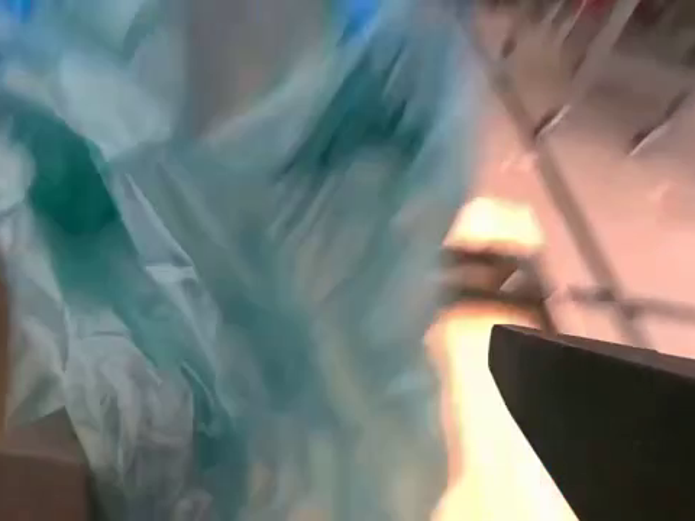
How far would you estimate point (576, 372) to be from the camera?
7.9 centimetres

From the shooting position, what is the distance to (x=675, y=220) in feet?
7.532

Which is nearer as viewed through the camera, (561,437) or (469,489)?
(561,437)

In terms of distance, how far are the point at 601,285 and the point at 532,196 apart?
54.4 cm

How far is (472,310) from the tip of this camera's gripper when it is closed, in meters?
0.401

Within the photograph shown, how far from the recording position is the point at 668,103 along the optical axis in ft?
9.843

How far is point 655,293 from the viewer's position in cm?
188.2

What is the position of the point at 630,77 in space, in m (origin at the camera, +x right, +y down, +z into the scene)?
(1.468, -0.955, 2.552)

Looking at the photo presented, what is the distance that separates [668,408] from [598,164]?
2835 millimetres

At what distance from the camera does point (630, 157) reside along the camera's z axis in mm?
2681

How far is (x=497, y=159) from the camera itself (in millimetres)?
2376

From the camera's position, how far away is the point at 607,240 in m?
2.074

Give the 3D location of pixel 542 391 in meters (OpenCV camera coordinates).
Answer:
(0.034, 0.023, 0.085)

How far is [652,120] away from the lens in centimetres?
302.1

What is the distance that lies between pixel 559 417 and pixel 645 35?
3617mm

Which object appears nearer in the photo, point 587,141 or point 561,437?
point 561,437

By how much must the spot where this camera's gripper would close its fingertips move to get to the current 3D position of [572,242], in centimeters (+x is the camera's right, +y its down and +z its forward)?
(92.6, -9.4, 190.7)

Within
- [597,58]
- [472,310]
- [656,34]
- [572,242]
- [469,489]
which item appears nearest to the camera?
[469,489]

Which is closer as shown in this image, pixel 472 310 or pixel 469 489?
pixel 469 489

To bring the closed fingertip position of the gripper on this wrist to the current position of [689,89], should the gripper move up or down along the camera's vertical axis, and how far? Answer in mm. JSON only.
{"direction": "up", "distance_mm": 917}

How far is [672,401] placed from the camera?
65mm

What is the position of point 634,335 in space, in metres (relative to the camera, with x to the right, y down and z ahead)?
(0.993, 0.259, 1.700)

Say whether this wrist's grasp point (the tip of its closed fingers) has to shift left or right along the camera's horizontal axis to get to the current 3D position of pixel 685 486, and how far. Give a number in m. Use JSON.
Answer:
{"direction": "right", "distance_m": 0.037}

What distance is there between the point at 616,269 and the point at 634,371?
83.75 inches

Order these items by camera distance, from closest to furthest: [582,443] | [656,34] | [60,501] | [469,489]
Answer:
[60,501] < [582,443] < [469,489] < [656,34]

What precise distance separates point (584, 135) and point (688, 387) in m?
3.085

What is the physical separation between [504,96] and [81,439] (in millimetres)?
3206
